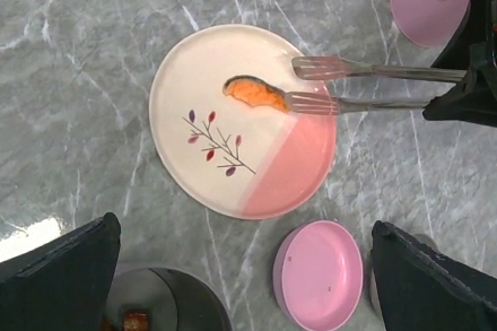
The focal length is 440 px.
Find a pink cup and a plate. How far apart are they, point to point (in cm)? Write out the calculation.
Pink cup: pixel (427, 18), depth ≈ 55.9 cm
Plate: pixel (252, 163), depth ≈ 46.2 cm
Offset in the image plane ≈ 28.9 cm
Depth offset = 55.9 - 46.2 = 9.7 cm
Distance = sqrt(offset in the image plane^2 + depth offset^2) = sqrt(28.9^2 + 9.7^2) = 30.5 cm
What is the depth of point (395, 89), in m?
0.573
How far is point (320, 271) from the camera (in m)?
0.474
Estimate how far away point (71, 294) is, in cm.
11.4
